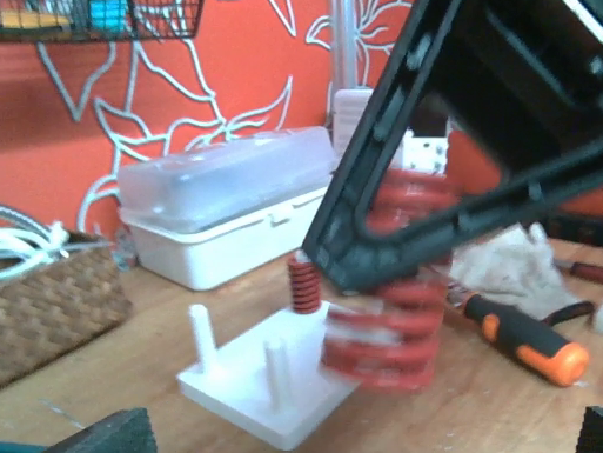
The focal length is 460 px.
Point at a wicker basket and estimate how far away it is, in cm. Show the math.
Location: (39, 315)
Edge pixels: (19, 277), (60, 355)
Span in the image = sqrt((60 - 19)^2 + (355 - 277)^2) = 88 px
True span: about 7.8 cm
Distance = focal length * true span / span in the image = 460 * 7.8 / 88 = 40.8 cm
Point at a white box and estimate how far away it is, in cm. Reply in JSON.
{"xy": [201, 261], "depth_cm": 50.5}
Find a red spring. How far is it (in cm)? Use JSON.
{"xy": [383, 350], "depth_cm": 9.8}
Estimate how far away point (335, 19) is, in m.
0.802
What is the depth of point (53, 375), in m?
0.393
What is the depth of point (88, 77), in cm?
54.4
